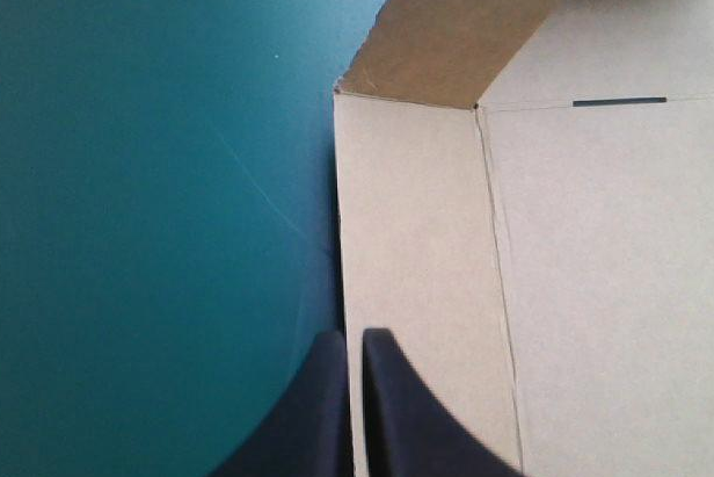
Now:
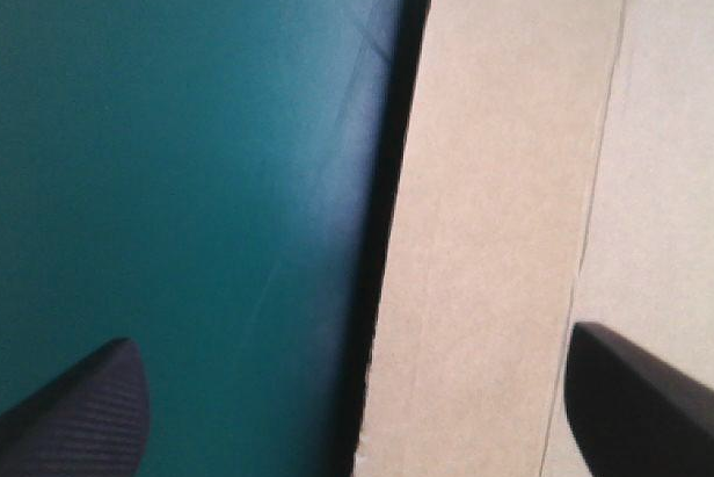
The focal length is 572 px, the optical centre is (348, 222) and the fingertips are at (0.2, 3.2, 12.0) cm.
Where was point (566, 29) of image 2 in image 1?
[448, 207]
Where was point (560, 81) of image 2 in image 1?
[452, 242]
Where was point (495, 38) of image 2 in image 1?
[394, 228]
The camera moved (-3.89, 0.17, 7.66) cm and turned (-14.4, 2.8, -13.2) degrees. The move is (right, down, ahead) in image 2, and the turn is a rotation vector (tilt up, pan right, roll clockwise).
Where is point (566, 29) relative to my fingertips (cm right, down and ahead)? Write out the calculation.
Match in image 1: (448, 207)
Lens distortion: small
Corrected for the turn = (448, 207) rotated by (14.4, -2.8, 13.2) degrees = (440, 82)
Shift in x = 440 - 566 = -126 px
Pixels from centre = 440 - 348 = 92 px
Depth = (focal length * move right - pixels from centre * move ahead) / shift = (572 * (-3.89) - 92 * 7.66) / (-126) = (-2225.08 - 704.72) / (-126) = -2929.8 / (-126) = 23.3 cm
Right of the camera = (x - centre x) * depth / focal length = (566 - 348) * 23.3 / 572 = 8.9 cm
Down from the camera = (y - centre y) * depth / focal length = (29 - 222) * 23.3 / 572 = -7.9 cm
Offset = (right, down, depth) - fingertips = (8.9, -7.9, 23.3) - (0.2, 3.2, 12.0) = (8.7, -11.1, 11.3) cm
Between the fingers? no
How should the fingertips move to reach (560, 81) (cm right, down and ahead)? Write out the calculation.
Match in image 1: (452, 242)
Lens distortion: small
Corrected for the turn = (452, 242) rotated by (14.4, -2.8, 13.2) degrees = (434, 119)
Shift in x = 434 - 560 = -126 px
Pixels from centre = 434 - 348 = 86 px
Depth = (focal length * move right - pixels from centre * move ahead) / shift = (572 * (-3.89) - 86 * 7.66) / (-126) = (-2225.08 - 658.76) / (-126) = -2883.84 / (-126) = 22.9 cm
Right of the camera = (x - centre x) * depth / focal length = (560 - 348) * 22.9 / 572 = 8.5 cm
Down from the camera = (y - centre y) * depth / focal length = (81 - 222) * 22.9 / 572 = -5.6 cm
Offset = (right, down, depth) - fingertips = (8.5, -5.6, 22.9) - (0.2, 3.2, 12.0) = (8.3, -8.8, 10.9) cm
Between the fingers? no
